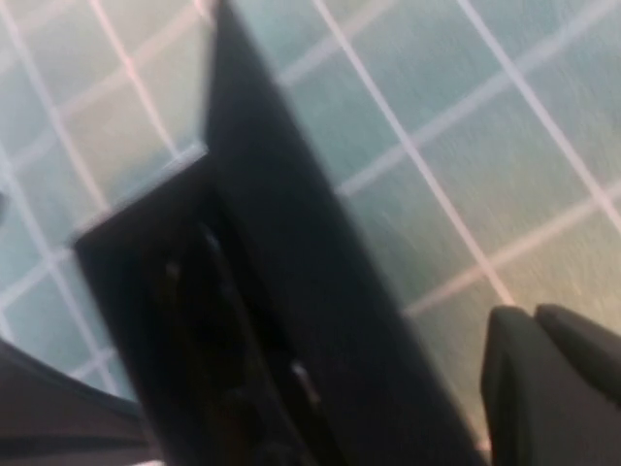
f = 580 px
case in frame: Yes.
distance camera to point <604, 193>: 18.3 cm.
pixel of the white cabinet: No white cabinet in view.
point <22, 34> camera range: 27.9 cm.
